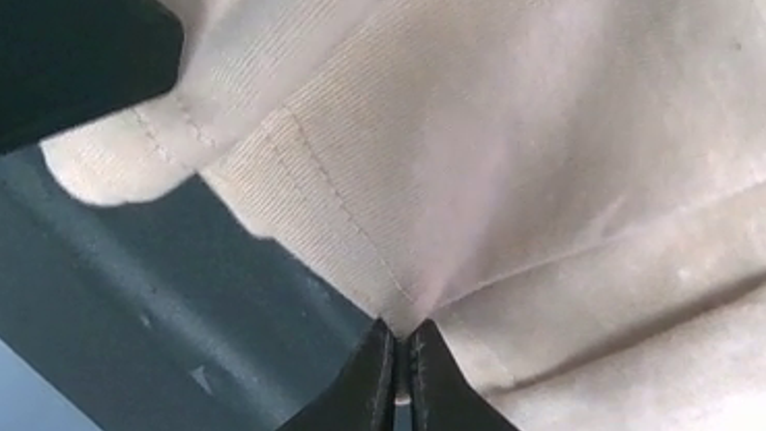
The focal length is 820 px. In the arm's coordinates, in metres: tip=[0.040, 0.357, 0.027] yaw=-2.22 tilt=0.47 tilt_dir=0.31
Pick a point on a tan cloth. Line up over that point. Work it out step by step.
Tan cloth: pixel (632, 52)
Going straight down, the gripper lands at: (403, 337)
Offset right in the image ≈ 0.032 m
Offset up in the image ≈ 0.058 m
Image right, in the arm's axes = (cos(yaw), sin(yaw)) = (cos(-2.22), sin(-2.22)) = (-0.605, -0.797)
Image up, in the arm's axes = (-sin(yaw), cos(yaw)) = (0.797, -0.605)
Move = offset right × image right + offset up × image up = 0.032 × (-0.605, -0.797) + 0.058 × (0.797, -0.605) = (0.027, -0.061) m
New position = tip + move = (0.040, 0.357) + (0.027, -0.061) = (0.067, 0.296) m
Length of the move = √(0.027² + (-0.061)²) = 0.067 m
Lined up before moving (within 0.02 m)? 0.067 ≥ 0.02, so no
